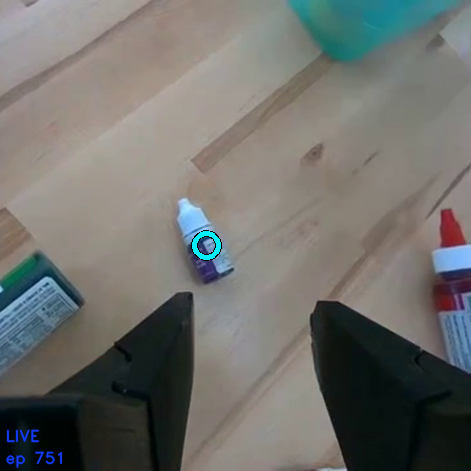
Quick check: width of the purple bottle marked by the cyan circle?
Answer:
0.02 metres
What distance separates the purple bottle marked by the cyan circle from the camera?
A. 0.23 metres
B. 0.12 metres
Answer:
A. 0.23 metres
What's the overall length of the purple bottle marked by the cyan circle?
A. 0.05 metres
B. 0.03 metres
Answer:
A. 0.05 metres
